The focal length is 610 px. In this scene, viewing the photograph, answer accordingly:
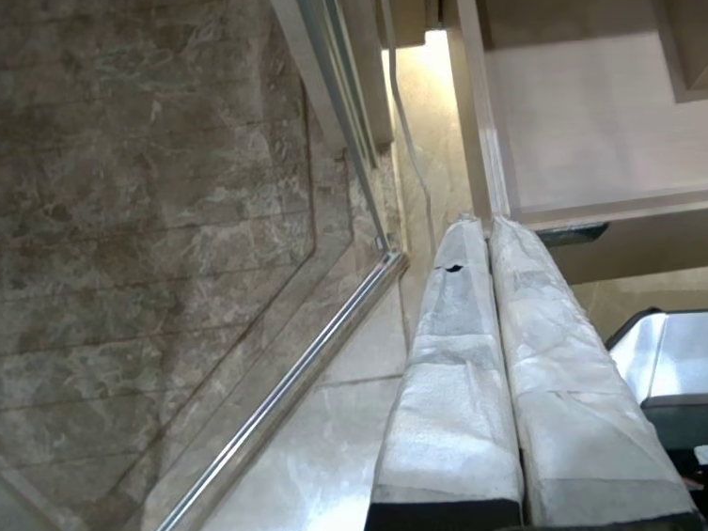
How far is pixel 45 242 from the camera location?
0.947 m

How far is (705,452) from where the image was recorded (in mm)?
579

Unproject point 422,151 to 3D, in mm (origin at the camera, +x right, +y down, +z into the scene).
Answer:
(107, -176, 944)

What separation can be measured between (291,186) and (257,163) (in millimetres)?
65

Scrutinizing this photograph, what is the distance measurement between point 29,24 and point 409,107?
623 millimetres

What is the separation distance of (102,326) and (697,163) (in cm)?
79.8

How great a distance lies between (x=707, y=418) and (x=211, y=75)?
2.764ft

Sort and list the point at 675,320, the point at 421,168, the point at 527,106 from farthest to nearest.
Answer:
the point at 421,168 → the point at 527,106 → the point at 675,320

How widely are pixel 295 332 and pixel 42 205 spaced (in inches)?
16.80

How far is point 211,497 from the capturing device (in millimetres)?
829

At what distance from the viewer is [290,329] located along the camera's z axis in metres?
0.873

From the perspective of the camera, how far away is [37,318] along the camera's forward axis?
91.6 centimetres

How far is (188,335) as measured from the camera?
0.887m

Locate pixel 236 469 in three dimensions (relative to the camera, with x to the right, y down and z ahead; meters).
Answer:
(-0.154, 0.271, 0.838)

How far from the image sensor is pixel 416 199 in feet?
3.024

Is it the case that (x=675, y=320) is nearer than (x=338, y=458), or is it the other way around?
(x=675, y=320)

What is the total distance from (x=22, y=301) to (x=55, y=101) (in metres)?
0.317

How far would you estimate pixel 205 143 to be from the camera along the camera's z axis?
0.967m

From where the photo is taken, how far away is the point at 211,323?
34.98 inches

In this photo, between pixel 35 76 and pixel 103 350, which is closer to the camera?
pixel 103 350

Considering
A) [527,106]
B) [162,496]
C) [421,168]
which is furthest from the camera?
[421,168]

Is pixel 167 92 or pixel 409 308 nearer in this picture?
pixel 409 308

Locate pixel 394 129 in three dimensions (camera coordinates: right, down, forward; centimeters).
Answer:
(6.3, -20.9, 94.3)
